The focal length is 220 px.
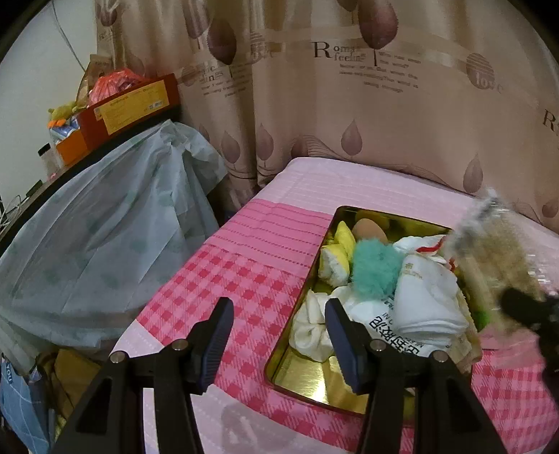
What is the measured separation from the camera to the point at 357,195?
393mm

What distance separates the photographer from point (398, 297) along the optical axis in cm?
15.3

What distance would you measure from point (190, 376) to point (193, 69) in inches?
29.29

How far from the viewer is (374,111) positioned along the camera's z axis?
14.94 inches

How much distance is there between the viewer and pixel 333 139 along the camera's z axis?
0.49 meters

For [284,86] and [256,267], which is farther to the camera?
[284,86]

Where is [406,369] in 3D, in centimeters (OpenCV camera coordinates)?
(4.8, 5.2, 6.0)

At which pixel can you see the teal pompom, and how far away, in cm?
[372, 268], 19.6 cm

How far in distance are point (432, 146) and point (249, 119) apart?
1.396ft

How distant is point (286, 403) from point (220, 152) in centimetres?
56.7

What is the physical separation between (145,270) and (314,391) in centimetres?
64.3

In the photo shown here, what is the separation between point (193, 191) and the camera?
2.486ft

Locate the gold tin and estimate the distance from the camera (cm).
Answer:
(307, 379), 17.0 cm

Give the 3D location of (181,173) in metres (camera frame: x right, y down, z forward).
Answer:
(-0.314, -0.175, 0.647)

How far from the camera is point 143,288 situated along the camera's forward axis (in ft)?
1.96

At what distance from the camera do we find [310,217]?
0.36 meters

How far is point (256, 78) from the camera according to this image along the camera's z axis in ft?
1.26

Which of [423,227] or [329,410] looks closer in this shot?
[329,410]

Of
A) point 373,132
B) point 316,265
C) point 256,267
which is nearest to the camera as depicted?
point 316,265
